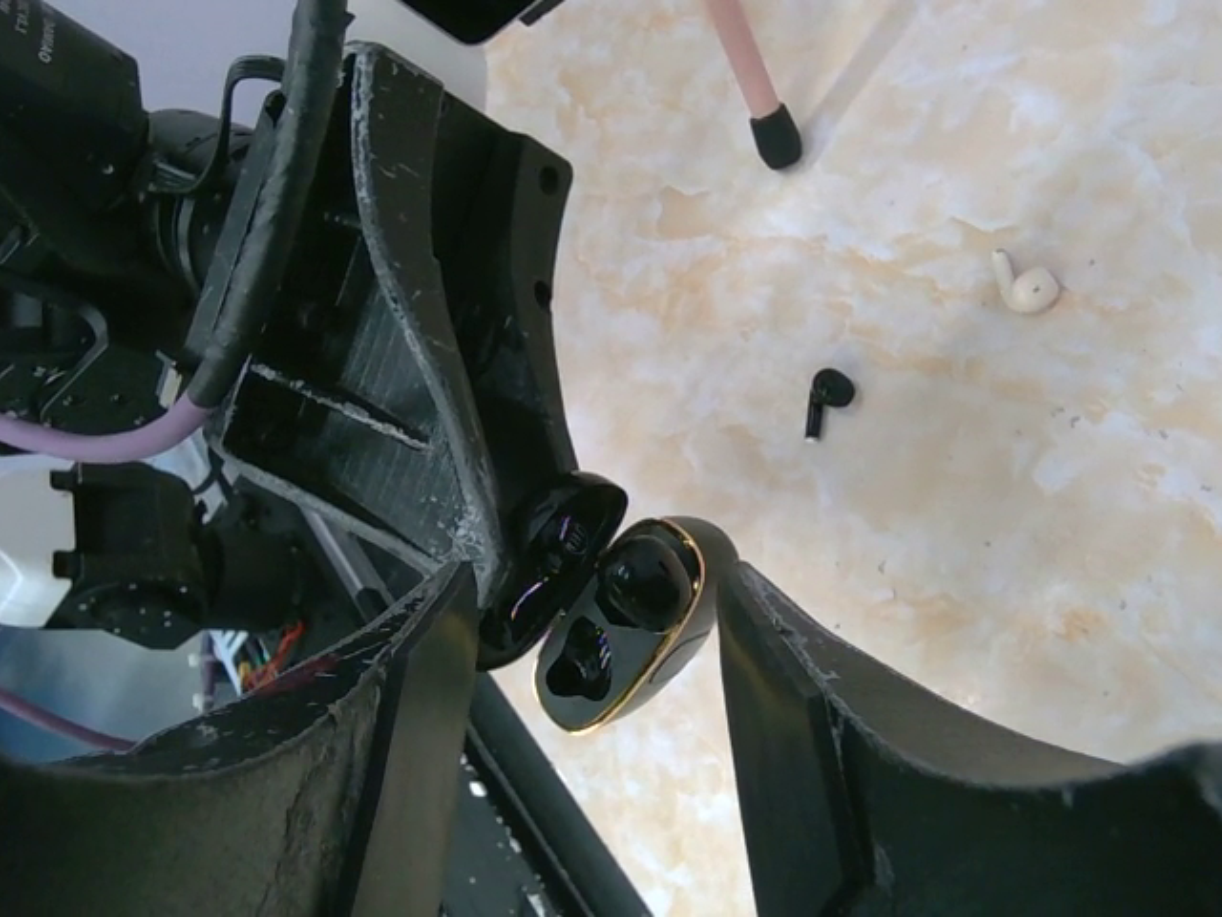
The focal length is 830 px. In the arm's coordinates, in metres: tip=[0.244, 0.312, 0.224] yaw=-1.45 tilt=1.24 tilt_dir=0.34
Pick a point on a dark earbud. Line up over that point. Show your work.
Dark earbud: pixel (829, 386)
Spot straight below the gripper: (660, 593)
Error right in the image ≈ -0.015 m (measured parallel to the ground, though from here the point appears right of the landing spot)
Error up in the image ≈ 0.110 m
Image right, in the arm's axes = (cos(yaw), sin(yaw)) = (cos(-1.45), sin(-1.45)) = (0.121, -0.993)
Image up, in the arm's axes = (-sin(yaw), cos(yaw)) = (0.993, 0.121)
Move = error right × image right + error up × image up = -0.015 × (0.121, -0.993) + 0.110 × (0.993, 0.121) = (0.107, 0.028) m
Target = tip + move = (0.244, 0.312) + (0.107, 0.028) = (0.351, 0.340) m
Distance to move = √(0.107² + 0.028²) = 0.111 m
Lined up before moving (within 0.02 m)? 0.111 ≥ 0.02, so no
